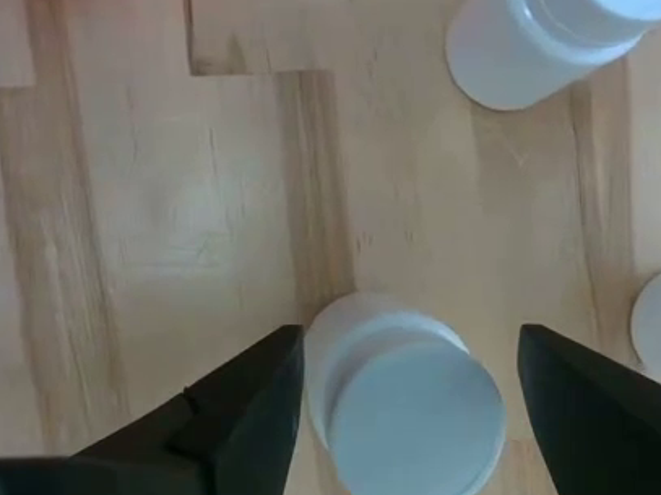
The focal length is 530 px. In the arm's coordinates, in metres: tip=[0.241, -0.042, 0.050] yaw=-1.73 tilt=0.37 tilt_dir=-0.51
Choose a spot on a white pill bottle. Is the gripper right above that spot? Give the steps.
White pill bottle: at (401, 404)
Spot straight below the gripper: (422, 355)
Offset right in the image ≈ -0.006 m
Offset up in the image ≈ -0.006 m
Image right, in the arm's axes = (cos(yaw), sin(yaw)) = (cos(-1.73), sin(-1.73)) = (-0.159, -0.987)
Image up, in the arm's axes = (-sin(yaw), cos(yaw)) = (0.987, -0.159)
Move = offset right × image right + offset up × image up = -0.006 × (-0.159, -0.987) + (-0.006) × (0.987, -0.159) = (-0.005, 0.007) m
New position = tip + move = (0.241, -0.042) + (-0.005, 0.007) = (0.236, -0.035) m
Distance to move = √((-0.005)² + 0.007²) = 0.009 m
Lined up (within 0.02 m)? 0.009 < 0.02, so yes
